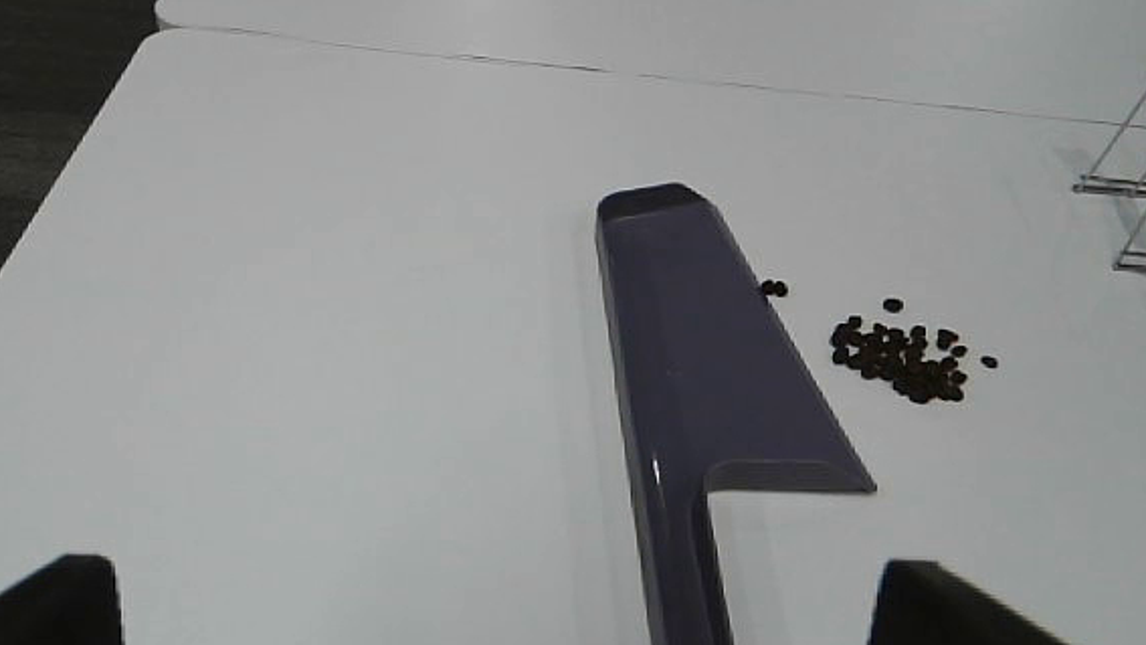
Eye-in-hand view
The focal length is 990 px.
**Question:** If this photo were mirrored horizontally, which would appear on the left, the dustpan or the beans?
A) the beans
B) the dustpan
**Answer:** A) the beans

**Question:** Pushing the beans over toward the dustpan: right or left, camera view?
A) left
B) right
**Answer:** A) left

